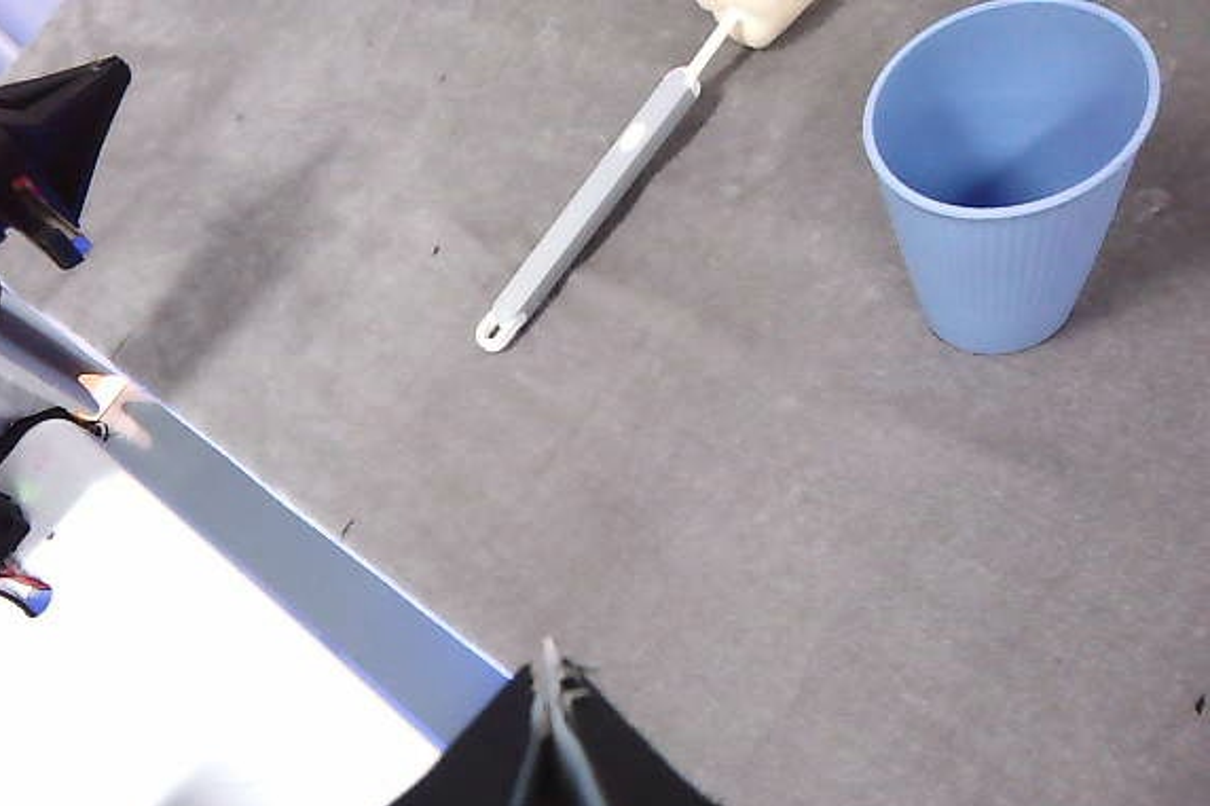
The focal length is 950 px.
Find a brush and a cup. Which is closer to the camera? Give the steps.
Brush: pixel (603, 191), depth: about 46.3 cm
Cup: pixel (1012, 174), depth: about 34.0 cm
Depths: 34.0 < 46.3
Closer to the camera: cup
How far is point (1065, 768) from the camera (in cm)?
31.6
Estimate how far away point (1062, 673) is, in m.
0.326
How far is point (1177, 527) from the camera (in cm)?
32.9
